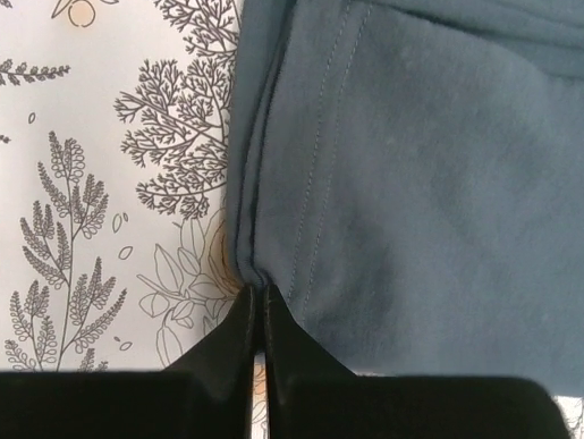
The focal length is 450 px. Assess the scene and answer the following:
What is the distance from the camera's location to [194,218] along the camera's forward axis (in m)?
0.144

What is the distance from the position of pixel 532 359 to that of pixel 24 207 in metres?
0.186

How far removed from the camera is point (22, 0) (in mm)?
121

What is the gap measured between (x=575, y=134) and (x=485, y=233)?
0.041m

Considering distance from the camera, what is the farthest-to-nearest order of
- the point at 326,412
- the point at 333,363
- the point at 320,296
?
the point at 320,296, the point at 333,363, the point at 326,412

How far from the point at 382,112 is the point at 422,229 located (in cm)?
4.1

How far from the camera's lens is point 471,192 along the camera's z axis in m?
0.150

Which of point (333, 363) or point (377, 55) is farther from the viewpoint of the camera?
point (377, 55)

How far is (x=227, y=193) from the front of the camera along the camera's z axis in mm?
142

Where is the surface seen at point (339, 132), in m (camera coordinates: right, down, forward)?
(0.015, -0.027, 0.140)

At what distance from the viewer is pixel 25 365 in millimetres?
146

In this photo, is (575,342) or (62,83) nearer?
(62,83)

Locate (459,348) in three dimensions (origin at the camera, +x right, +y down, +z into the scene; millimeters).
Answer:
(61, 47, 165)

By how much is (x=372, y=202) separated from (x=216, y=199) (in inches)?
2.01

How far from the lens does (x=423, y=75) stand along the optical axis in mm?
135

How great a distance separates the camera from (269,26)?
131 mm

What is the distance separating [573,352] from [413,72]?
123 millimetres

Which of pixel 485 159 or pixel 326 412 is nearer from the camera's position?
pixel 326 412

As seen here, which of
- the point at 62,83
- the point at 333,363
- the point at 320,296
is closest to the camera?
the point at 333,363

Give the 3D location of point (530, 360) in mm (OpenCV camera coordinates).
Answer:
(89, 53, 169)

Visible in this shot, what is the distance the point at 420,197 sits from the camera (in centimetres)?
14.9

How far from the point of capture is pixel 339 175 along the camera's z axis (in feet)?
0.473

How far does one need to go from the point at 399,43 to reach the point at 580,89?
0.063 m
